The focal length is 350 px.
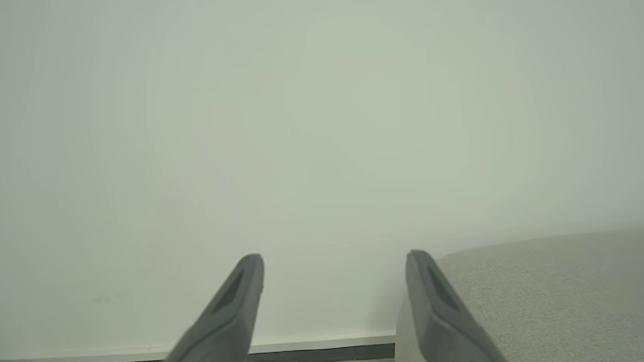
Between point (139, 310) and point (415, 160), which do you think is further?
point (139, 310)

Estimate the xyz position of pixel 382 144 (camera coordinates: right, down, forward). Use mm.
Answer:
(91, -55, 547)

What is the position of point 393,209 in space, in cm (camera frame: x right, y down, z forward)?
(11.8, 4.7, 58.7)

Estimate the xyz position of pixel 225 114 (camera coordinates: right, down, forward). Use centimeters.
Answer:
(-14.1, -9.5, 53.8)

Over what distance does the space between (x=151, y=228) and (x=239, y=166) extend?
0.201 m

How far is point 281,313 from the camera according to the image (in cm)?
67.9

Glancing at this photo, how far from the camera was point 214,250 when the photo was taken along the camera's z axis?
2.052 feet

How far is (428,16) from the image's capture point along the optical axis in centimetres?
48.4

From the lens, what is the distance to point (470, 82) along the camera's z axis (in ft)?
1.674

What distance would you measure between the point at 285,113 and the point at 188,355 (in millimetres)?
484

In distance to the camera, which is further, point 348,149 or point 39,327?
point 39,327

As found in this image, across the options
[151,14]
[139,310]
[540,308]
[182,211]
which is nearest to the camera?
[540,308]

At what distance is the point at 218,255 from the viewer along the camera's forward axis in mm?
630

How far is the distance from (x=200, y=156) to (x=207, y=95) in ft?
0.311

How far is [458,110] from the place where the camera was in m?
0.526

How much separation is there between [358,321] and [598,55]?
579 mm

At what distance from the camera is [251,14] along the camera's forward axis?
1.609 ft

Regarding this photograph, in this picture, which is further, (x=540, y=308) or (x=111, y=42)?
(x=111, y=42)

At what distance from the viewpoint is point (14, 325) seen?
2.316ft

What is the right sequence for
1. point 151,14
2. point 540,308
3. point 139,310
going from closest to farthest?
point 540,308
point 151,14
point 139,310

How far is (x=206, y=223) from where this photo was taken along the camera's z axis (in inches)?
23.83

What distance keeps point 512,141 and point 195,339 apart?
57.0 centimetres

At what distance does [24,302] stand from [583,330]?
3.027 ft
